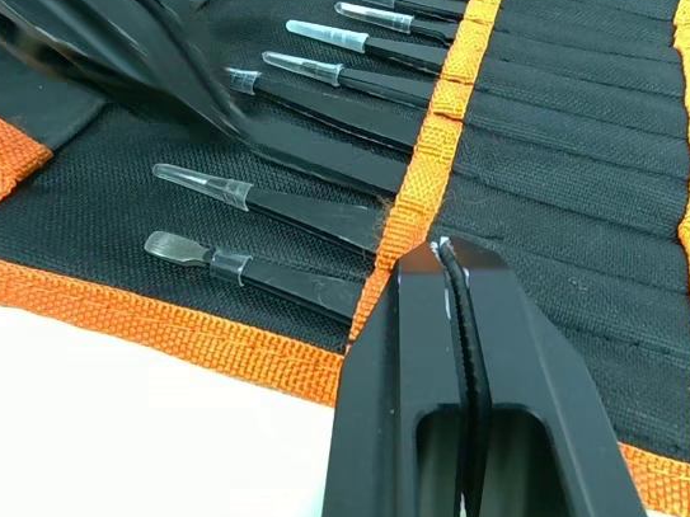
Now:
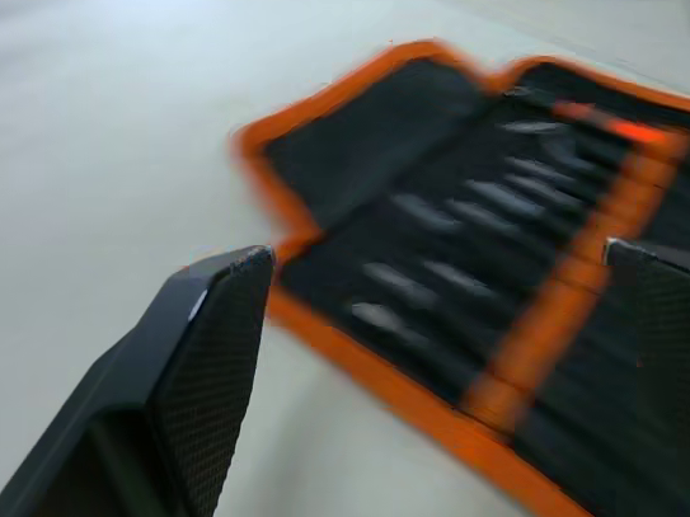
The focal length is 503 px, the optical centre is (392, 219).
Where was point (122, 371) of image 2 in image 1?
on the gripper
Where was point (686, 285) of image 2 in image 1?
on the gripper
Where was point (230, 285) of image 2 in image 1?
on the gripper
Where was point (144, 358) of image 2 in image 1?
on the gripper
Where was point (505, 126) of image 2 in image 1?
out of view
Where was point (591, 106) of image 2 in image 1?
out of view
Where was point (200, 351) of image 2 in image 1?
on the gripper
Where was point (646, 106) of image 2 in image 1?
out of view
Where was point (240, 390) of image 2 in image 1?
on the gripper
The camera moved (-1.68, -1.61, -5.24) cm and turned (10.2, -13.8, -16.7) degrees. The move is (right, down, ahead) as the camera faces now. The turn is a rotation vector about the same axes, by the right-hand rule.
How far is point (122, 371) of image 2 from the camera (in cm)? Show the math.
Match in image 1: it moves with the camera, so can't triangulate
Depth by eye: about 6.0 cm
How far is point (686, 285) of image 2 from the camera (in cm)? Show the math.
Match in image 1: it moves with the camera, so can't triangulate
Depth by eye: about 7.4 cm
